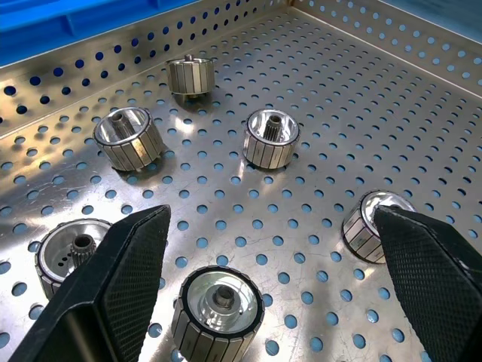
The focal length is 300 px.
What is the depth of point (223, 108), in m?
0.235
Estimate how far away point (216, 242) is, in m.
0.163
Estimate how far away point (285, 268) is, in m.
0.161
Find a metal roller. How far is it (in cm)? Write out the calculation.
Location: (126, 133)
Edges: (114, 111), (142, 167)
Apparent span = sqrt((142 - 114)^2 + (167 - 111)^2) = 63 px
Actual span ≈ 3.7 cm
Distance from the camera = focal length * actual span / apparent span = 300 * 3.7 / 63 = 17.6 cm
